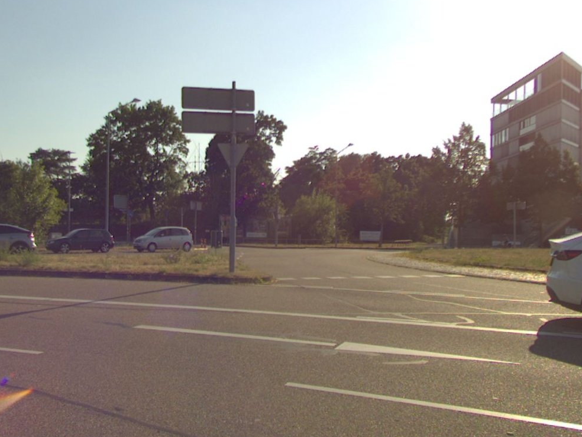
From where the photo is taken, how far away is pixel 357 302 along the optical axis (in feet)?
40.2

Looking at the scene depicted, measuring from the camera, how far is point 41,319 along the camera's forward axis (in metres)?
9.26

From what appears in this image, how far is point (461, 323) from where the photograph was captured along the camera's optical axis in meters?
9.85

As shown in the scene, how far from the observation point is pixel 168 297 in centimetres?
1243

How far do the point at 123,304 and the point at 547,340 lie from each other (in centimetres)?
718

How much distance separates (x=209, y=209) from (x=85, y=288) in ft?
188

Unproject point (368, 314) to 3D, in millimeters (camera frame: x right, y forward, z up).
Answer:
(1288, 10380, -1596)

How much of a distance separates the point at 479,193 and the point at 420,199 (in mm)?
6543

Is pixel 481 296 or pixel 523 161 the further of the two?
pixel 523 161

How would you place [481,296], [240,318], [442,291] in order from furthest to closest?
1. [442,291]
2. [481,296]
3. [240,318]

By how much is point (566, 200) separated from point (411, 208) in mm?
16449

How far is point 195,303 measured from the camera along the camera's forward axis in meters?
11.5

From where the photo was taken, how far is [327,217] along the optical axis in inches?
3178

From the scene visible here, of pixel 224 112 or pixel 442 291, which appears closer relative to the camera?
pixel 442 291

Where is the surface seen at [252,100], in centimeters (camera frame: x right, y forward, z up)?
(-105, 1584, 305)

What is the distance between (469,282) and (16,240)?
1805 cm

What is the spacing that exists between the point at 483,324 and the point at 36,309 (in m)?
7.61

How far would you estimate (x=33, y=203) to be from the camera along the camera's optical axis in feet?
145

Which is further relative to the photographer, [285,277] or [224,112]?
[285,277]

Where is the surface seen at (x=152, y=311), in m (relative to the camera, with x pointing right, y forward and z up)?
(-2.49, 10.34, -1.62)

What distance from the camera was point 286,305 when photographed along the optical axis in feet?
37.9

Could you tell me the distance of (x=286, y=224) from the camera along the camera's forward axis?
78.5m

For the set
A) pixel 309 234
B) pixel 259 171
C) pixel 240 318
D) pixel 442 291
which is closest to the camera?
pixel 240 318
